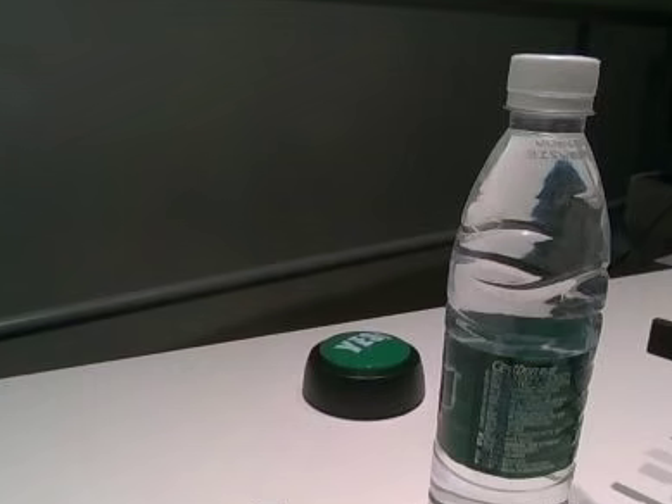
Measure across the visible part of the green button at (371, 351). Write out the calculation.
Physical size ~ 6.3 cm
Endpoints: (320, 351), (410, 351)
Size in pixels = 410 - 320 = 90 px
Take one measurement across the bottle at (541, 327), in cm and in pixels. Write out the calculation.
Physical size ~ 6.2 cm
Endpoints: (446, 317), (599, 334)
Size in pixels = sqrt((599 - 446)**2 + (334 - 317)**2) = 154 px
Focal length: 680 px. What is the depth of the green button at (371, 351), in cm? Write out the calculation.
Distance from the camera = focal length * physical size / size in pixels = 680 * 6.3 / 90 = 47.6 cm
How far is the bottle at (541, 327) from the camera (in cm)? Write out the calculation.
Distance from the camera = focal length * physical size / size in pixels = 680 * 6.2 / 154 = 27.4 cm
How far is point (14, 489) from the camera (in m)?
0.383
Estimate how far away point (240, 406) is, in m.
0.478
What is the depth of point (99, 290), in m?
0.936
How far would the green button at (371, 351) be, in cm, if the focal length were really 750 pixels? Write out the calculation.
Distance from the camera = focal length * physical size / size in pixels = 750 * 6.3 / 90 = 52.5 cm
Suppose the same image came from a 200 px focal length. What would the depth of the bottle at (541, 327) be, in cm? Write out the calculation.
Distance from the camera = focal length * physical size / size in pixels = 200 * 6.2 / 154 = 8.1 cm
